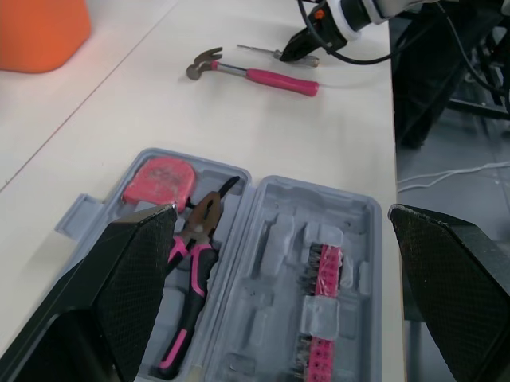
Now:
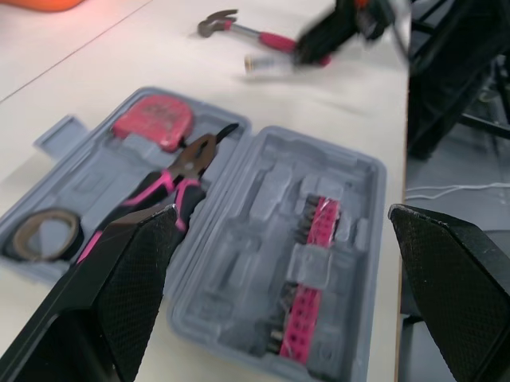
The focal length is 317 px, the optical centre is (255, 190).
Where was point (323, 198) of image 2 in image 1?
[326, 246]
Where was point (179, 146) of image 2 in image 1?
[187, 206]
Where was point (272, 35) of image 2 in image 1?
[258, 70]
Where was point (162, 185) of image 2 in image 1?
[178, 253]
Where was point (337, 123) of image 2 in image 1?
[330, 160]
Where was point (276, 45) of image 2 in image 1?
[263, 81]
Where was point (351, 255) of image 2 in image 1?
[356, 298]
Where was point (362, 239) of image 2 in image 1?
[365, 284]
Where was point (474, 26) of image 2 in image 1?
[452, 19]
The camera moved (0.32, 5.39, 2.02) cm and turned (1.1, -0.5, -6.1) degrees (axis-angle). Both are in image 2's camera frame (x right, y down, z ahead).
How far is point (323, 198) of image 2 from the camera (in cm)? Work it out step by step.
In image 1: (326, 246)
Lens distortion: small
With the camera's turn undone = (326, 246) rotated by (-1.1, 0.5, 6.1) degrees = (322, 260)
Shift in y = 260 − 198 = 62 px
Pixels from centre = 260 − 190 = 70 px
Depth = (focal length × move down − pixels from centre × move ahead) ÷ shift = (317 × 5.39 − 70 × 2.02) ÷ 62 = (1708.63 − 141.4) ÷ 62 = 1567.23 ÷ 62 = 25.3 cm
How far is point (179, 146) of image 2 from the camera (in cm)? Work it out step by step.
In image 1: (187, 206)
Lens distortion: small
With the camera's turn undone = (187, 206) rotated by (-1.1, 0.5, 6.1) degrees = (188, 205)
Shift in y = 205 − 146 = 59 px
Pixels from centre = 205 − 190 = 15 px
Depth = (focal length × move down − pixels from centre × move ahead) ÷ shift = (317 × 5.39 − 15 × 2.02) ÷ 59 = (1708.63 − 30.3) ÷ 59 = 1678.33 ÷ 59 = 28.4 cm
